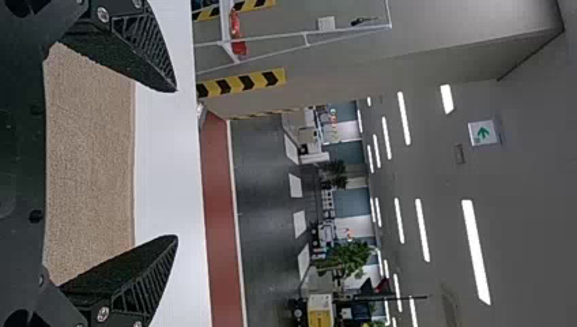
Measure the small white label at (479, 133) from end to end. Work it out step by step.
Physical span ≈ 24.7 cm
Opposite edges: (469, 135), (496, 131)
Span in the image = √((496 - 469)² + (135 - 131)²) = 27 px
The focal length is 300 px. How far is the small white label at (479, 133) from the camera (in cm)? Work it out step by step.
Depth = focal length × physical span / span in the image = 300 × 24.7 / 27 = 274.4 cm
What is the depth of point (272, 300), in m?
4.15
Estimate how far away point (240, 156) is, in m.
3.58
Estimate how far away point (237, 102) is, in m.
2.62
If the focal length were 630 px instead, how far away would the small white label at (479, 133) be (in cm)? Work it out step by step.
Depth = focal length × physical span / span in the image = 630 × 24.7 / 27 = 576.3 cm
